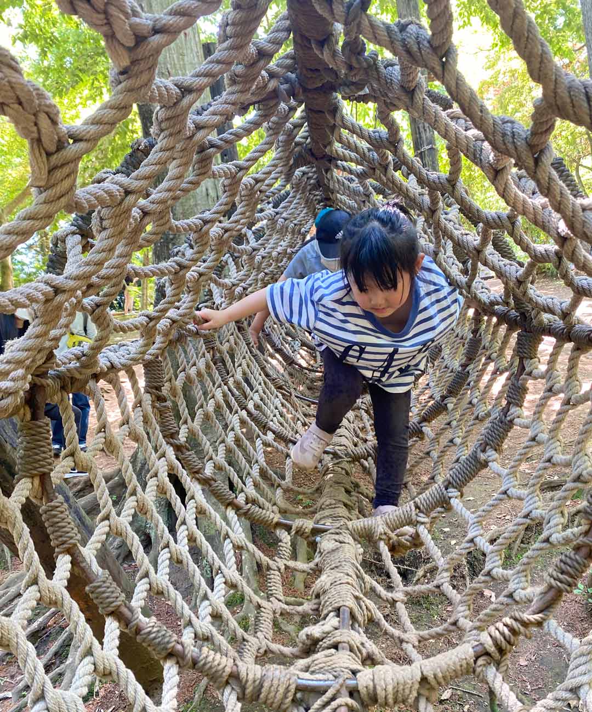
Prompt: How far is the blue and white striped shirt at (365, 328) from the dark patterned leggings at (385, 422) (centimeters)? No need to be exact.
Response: 35 cm

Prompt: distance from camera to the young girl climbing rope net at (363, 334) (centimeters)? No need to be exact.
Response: 198 cm

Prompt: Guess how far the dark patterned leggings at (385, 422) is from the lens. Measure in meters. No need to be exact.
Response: 2.18 m

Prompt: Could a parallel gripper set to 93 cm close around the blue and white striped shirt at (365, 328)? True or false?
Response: true

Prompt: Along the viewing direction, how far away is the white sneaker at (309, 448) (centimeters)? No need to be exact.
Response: 221 cm

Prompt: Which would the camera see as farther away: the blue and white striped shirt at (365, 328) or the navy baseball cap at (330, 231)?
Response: the navy baseball cap

